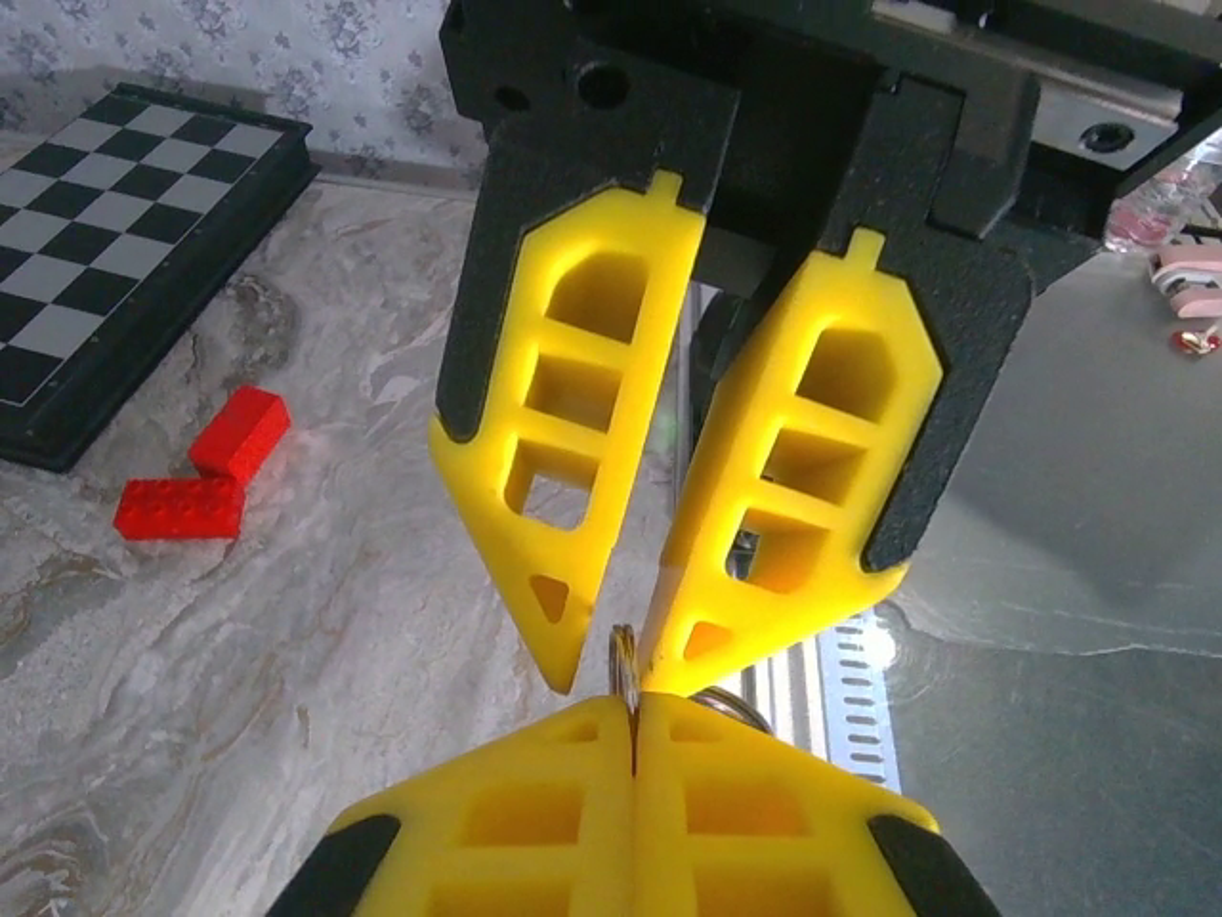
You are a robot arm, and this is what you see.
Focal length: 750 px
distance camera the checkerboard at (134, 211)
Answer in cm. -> 55.4 centimeters
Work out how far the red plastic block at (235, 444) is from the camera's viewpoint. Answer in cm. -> 45.8 centimeters
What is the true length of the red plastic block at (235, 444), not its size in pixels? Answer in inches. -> 2.4 inches
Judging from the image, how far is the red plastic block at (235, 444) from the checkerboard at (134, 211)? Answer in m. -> 0.238 meters
